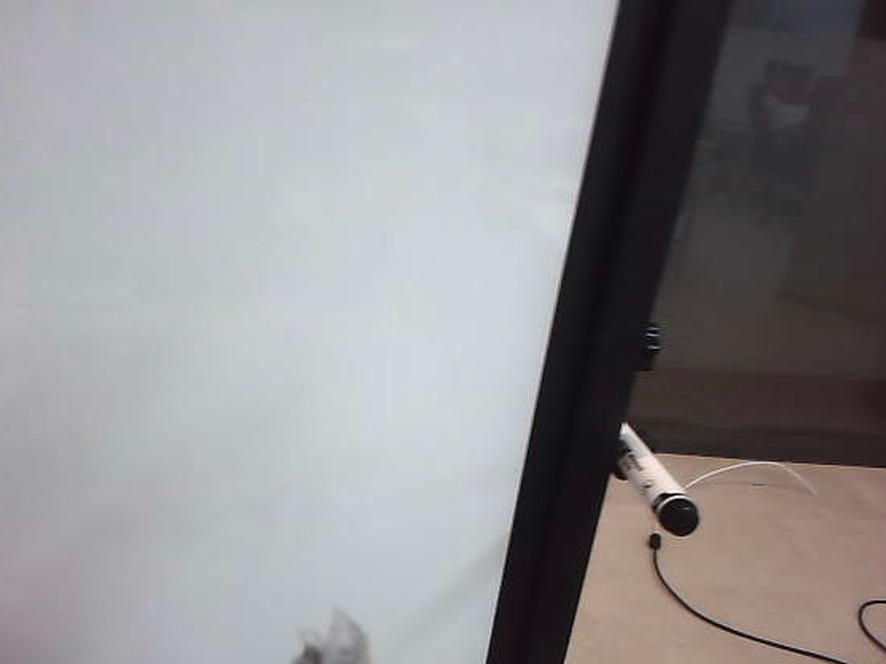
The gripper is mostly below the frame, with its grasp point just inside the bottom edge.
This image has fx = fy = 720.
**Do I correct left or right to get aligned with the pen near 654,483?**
It's right for the pen near 654,483.

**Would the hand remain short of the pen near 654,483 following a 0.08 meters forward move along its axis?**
Yes.

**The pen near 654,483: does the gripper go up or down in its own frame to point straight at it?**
You'd move down.

